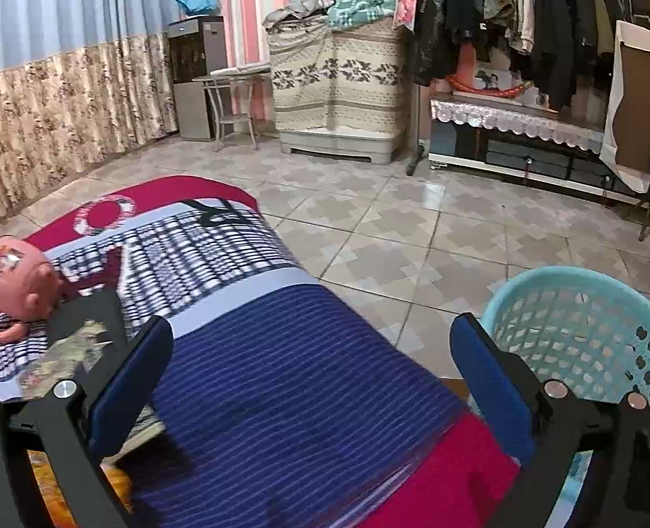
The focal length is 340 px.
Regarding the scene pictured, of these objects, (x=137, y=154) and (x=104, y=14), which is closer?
(x=104, y=14)

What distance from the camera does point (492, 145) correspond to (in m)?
1.625

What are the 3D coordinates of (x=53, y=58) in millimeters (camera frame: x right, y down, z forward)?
(-1856, -1338, 1435)

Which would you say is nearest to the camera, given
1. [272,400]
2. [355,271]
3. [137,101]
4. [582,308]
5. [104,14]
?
[272,400]

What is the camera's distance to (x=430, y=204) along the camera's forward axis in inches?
59.05

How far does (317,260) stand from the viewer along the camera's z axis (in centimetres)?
117.5

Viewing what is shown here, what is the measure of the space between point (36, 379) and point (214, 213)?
276 millimetres

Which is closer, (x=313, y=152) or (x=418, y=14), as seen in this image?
(x=418, y=14)

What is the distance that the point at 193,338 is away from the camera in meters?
0.240

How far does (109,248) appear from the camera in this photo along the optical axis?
1.050 ft

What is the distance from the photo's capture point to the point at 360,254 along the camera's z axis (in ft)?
3.928

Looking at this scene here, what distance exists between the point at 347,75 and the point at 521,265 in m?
1.314

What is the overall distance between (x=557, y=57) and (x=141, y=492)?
1.882 metres

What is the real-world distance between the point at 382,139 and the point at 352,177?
30.6 cm

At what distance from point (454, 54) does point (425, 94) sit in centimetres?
31.1

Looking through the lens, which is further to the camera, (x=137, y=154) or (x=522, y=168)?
(x=137, y=154)

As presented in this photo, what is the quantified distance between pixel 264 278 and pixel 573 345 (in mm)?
363

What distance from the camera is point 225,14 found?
2102 mm

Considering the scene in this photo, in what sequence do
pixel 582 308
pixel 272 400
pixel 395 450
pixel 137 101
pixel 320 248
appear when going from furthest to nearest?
pixel 137 101, pixel 320 248, pixel 582 308, pixel 272 400, pixel 395 450

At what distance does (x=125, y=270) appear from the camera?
30.5cm

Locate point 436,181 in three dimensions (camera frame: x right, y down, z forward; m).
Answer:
(0.597, -0.426, 1.712)

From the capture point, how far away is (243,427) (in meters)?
0.188

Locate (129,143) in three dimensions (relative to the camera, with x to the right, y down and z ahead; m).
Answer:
(-1.587, -0.939, 2.306)
